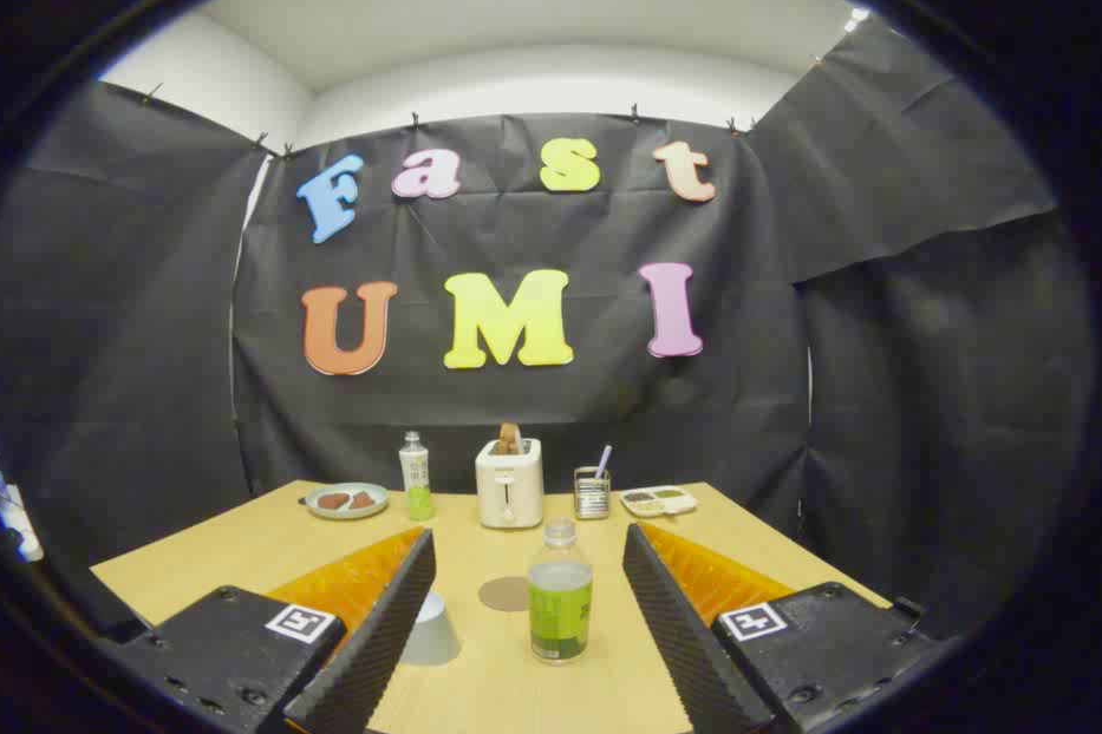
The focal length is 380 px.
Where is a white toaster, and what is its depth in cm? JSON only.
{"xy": [509, 480], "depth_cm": 68.2}
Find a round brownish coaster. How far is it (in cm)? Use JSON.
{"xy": [507, 595], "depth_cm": 42.9}
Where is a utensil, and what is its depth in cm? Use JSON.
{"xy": [604, 459], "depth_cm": 81.3}
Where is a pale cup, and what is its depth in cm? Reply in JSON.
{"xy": [429, 631], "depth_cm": 27.1}
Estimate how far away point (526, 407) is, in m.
0.990
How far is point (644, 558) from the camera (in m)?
0.118
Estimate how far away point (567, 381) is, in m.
0.995
